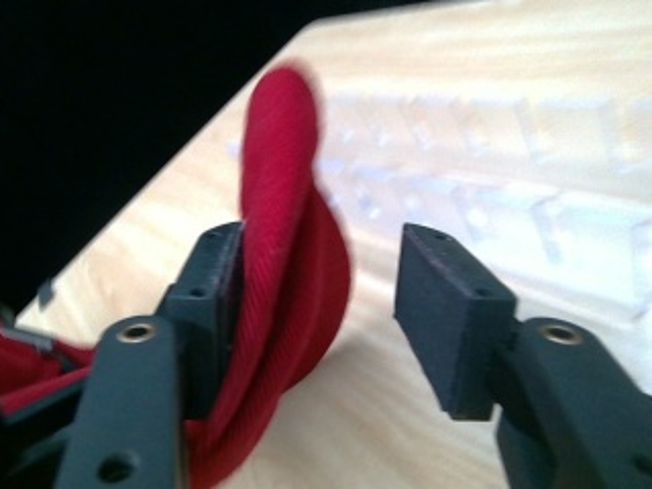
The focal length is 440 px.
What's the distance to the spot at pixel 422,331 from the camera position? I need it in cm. Looks like 9.5 cm.
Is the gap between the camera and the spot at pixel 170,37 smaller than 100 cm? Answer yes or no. Yes
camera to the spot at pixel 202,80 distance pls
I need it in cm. About 86.0 cm.
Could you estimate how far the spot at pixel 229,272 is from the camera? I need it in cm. Maybe 8.5 cm.
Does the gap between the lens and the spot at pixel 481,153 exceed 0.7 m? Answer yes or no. No
